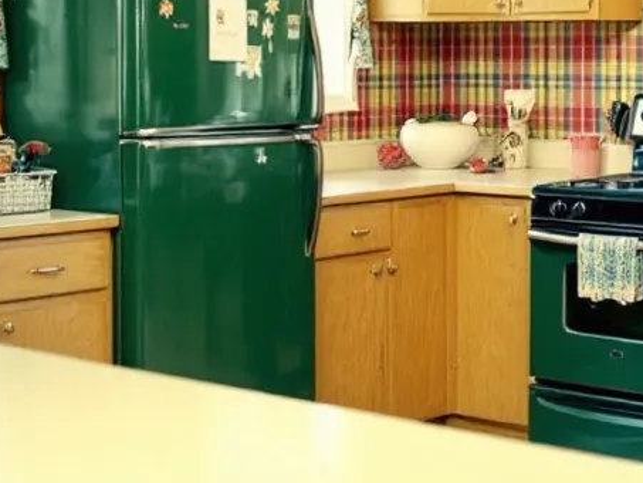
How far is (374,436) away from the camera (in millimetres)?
1722

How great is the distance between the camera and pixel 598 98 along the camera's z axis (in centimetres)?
564

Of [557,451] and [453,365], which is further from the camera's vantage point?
[453,365]

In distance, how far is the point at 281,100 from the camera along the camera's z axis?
4.58 meters

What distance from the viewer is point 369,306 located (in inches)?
199

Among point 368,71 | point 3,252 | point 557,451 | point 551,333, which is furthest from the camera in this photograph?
point 368,71

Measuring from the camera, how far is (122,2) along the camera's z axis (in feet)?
13.9

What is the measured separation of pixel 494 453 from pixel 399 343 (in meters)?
3.50

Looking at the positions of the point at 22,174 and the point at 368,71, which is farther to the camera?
the point at 368,71

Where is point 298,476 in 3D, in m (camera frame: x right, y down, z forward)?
(-0.02, 0.23, 1.56)

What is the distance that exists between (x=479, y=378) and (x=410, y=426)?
11.6ft

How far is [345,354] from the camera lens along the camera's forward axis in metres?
4.99

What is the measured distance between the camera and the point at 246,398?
1.94m

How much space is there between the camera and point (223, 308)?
448 cm

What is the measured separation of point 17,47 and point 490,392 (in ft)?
6.28

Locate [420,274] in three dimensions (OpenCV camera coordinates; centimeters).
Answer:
(33, 11, 521)

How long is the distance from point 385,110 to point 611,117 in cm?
90

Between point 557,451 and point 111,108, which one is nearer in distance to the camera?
point 557,451

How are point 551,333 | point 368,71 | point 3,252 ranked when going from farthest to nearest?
point 368,71 → point 551,333 → point 3,252

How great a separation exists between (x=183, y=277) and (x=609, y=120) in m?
1.95

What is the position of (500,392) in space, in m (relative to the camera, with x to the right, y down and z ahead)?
(0.60, 0.51, 5.19)

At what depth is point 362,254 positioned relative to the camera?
4.99m

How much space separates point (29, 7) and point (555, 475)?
3.28m
